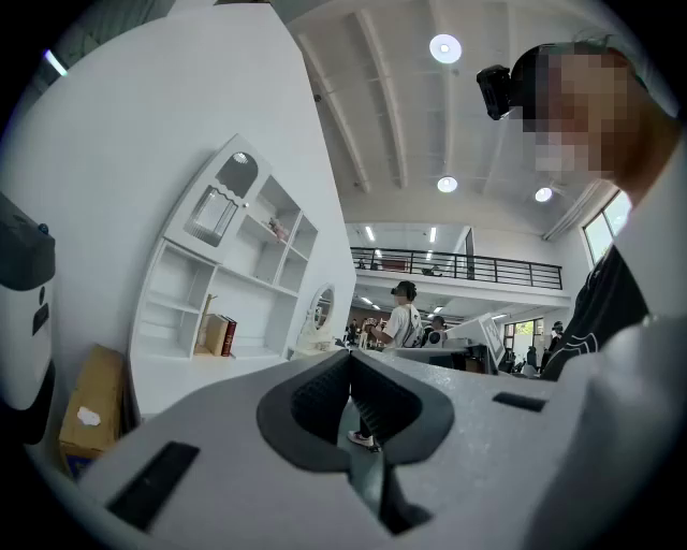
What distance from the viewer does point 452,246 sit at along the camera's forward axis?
5.854 m

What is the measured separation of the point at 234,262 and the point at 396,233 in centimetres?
631.0

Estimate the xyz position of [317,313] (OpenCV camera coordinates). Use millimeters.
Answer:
(-360, 508, 1954)

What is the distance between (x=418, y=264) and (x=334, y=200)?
4.016m

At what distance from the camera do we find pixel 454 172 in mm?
4271

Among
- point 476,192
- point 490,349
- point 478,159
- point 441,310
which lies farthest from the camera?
point 441,310

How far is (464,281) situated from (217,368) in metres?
5.392

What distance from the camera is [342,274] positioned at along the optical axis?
2.695 meters

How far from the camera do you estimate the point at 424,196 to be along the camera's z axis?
552.2cm

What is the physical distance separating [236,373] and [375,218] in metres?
6.110

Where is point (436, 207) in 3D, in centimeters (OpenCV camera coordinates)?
(332.4, -238.4, 529.2)

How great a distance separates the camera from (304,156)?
145.3 cm

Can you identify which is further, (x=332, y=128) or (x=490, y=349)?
(x=332, y=128)

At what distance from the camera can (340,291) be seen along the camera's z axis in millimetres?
2670

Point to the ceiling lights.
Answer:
[444, 48]

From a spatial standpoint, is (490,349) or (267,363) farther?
(267,363)

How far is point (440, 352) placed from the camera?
0.482 ft

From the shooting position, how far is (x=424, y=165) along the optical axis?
4543mm
